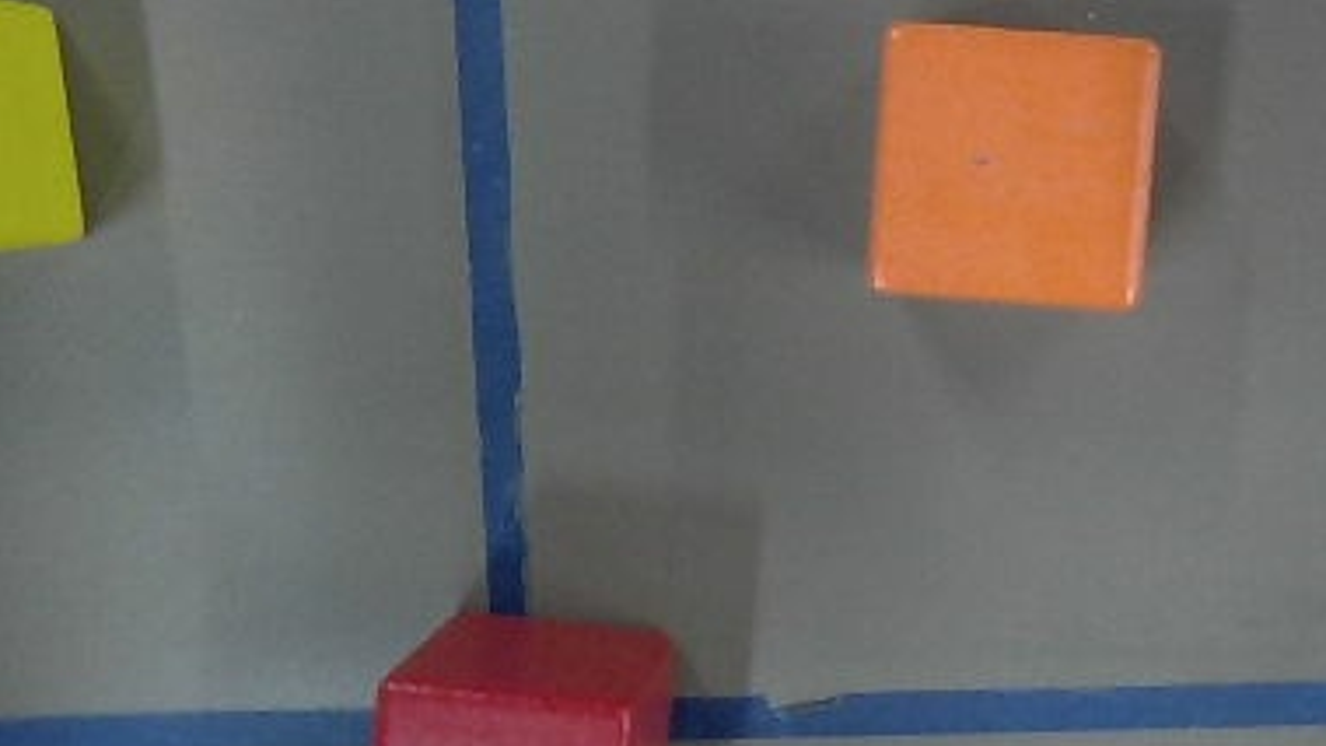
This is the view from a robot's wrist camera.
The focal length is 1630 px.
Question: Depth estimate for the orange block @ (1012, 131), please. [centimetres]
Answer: 29.0 cm

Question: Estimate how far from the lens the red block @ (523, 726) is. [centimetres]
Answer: 30.4 cm

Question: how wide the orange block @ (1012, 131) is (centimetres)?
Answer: 4.8 cm

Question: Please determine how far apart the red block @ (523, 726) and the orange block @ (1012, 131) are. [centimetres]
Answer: 14.2 cm

